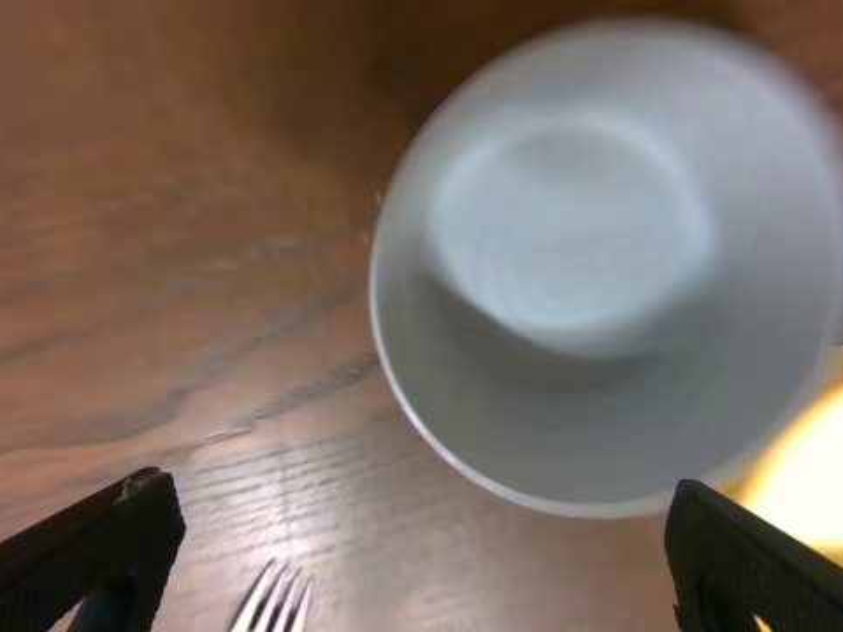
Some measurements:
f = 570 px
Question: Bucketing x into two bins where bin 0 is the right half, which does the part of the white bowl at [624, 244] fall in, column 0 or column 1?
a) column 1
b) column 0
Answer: b) column 0

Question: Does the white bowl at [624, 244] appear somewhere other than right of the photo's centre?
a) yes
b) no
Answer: b) no

